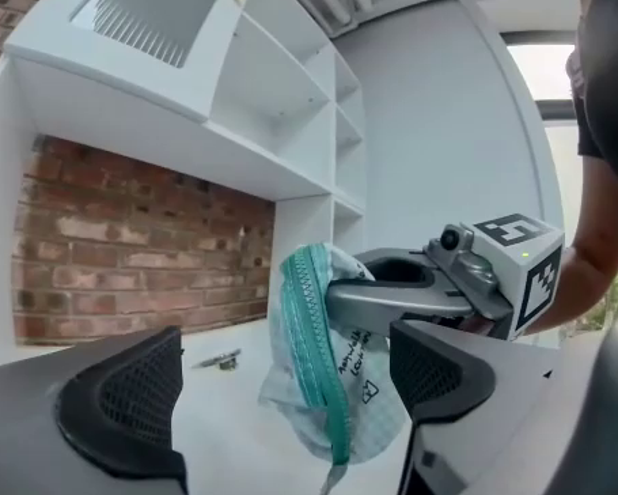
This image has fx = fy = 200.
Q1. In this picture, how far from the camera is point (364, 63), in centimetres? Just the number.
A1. 97.6

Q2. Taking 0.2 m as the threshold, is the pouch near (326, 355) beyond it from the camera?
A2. no

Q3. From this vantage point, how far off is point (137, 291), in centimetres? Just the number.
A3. 41.8

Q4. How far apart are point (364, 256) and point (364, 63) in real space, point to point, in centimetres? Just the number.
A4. 142.3

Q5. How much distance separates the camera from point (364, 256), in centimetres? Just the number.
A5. 17.6

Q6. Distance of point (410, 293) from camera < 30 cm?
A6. yes

